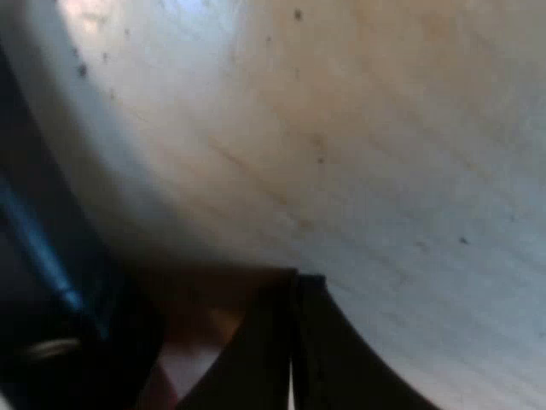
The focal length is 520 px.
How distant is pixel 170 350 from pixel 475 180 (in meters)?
0.078

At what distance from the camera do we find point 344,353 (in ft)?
0.263

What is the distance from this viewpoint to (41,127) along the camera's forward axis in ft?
0.310

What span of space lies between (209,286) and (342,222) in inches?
1.29

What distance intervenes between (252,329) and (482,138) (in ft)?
0.182

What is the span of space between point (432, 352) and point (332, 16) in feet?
0.260

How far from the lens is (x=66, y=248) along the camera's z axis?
92 millimetres

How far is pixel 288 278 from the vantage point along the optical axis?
4.46 inches

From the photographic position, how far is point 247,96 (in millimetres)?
93

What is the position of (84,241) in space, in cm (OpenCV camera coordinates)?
(-3.7, 0.5, 9.8)

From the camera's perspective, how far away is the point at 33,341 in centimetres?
8.9

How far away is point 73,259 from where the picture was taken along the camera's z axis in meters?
0.093

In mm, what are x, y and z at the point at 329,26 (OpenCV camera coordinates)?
(8, -32, 89)

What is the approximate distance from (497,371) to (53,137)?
0.111m

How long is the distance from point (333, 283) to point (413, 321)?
0.021 meters

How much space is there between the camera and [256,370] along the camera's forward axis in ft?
0.254

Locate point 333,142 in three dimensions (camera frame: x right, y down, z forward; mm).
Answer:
(10, -14, 98)

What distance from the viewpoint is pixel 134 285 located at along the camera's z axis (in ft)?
0.365
